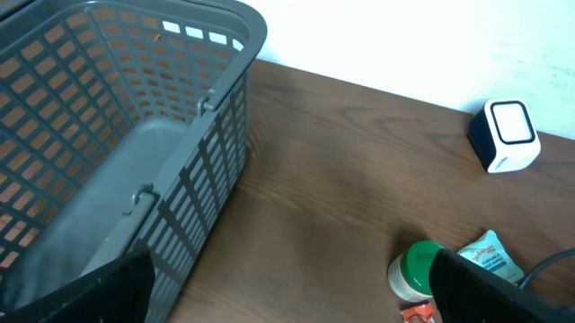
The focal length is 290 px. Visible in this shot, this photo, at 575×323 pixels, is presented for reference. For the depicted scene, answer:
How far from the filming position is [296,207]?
50.6 centimetres

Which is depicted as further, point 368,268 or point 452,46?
point 452,46

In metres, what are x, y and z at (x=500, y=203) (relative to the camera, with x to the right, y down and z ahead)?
(0.381, 0.075, 0.522)

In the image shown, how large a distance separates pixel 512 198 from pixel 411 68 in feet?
1.033

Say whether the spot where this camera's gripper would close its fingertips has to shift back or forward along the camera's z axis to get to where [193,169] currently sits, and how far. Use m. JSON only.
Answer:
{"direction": "forward", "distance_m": 0.190}

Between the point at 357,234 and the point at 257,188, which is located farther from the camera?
the point at 257,188

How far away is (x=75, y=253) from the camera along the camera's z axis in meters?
0.429

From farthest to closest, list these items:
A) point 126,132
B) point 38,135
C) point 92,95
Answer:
point 126,132
point 92,95
point 38,135

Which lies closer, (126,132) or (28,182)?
(28,182)

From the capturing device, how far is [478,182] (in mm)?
544

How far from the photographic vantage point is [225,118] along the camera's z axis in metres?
0.328

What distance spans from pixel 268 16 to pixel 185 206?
0.486 metres

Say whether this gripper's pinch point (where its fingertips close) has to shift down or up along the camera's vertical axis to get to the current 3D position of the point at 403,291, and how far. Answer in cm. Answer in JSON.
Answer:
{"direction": "down", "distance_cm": 14.6}

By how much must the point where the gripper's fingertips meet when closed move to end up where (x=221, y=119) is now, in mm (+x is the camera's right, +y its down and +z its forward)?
(-73, -79, 220)

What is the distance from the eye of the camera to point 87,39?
0.401 m

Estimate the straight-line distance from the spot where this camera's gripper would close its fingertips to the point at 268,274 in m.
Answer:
0.376

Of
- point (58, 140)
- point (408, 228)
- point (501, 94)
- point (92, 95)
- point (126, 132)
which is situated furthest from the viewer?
point (501, 94)

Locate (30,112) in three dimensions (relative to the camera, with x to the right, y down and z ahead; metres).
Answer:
(-0.332, -0.063, 0.369)

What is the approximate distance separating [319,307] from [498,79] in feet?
1.771

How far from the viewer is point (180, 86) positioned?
46.6 cm

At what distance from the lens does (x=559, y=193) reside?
538 mm

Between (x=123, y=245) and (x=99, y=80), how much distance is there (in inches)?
14.33

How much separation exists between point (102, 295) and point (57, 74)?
0.432 meters

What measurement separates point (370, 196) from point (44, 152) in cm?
50.4

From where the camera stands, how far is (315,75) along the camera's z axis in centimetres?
69.1

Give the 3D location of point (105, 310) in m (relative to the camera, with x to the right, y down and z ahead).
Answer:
(-0.049, 0.039, 0.076)

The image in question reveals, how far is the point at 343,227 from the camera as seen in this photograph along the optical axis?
19.21 inches
